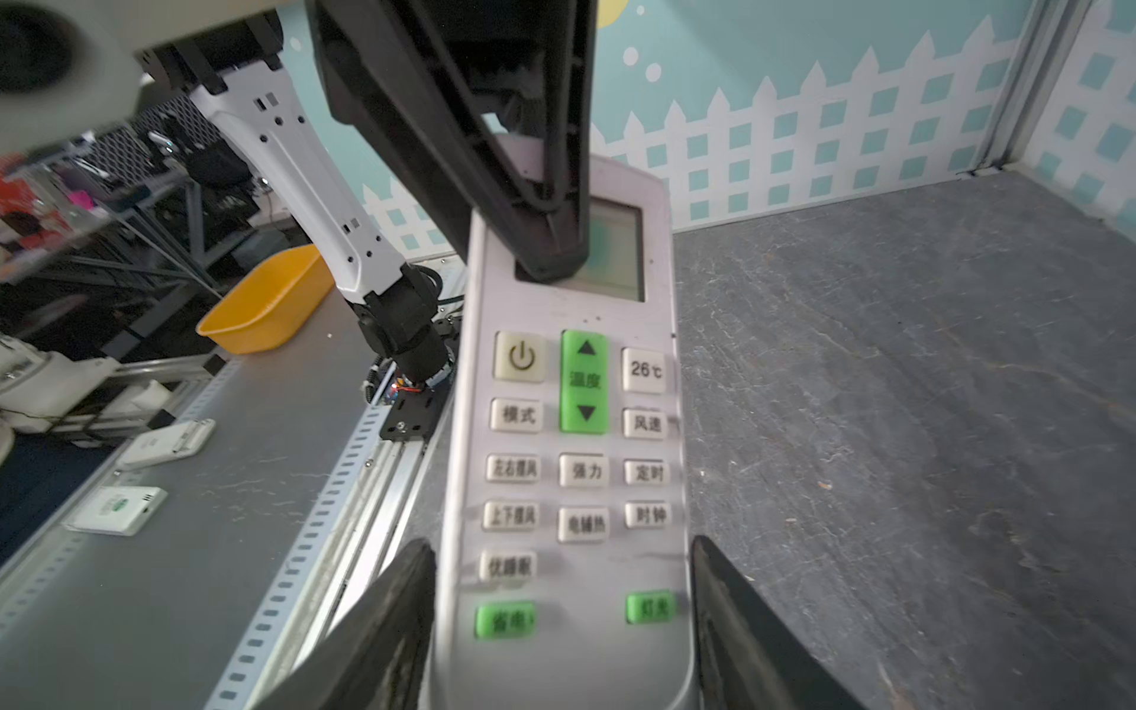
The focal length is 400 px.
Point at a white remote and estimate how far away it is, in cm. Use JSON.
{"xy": [565, 619], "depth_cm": 7.7}
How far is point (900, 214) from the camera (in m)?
0.496
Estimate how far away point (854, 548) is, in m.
0.279
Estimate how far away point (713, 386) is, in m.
0.401
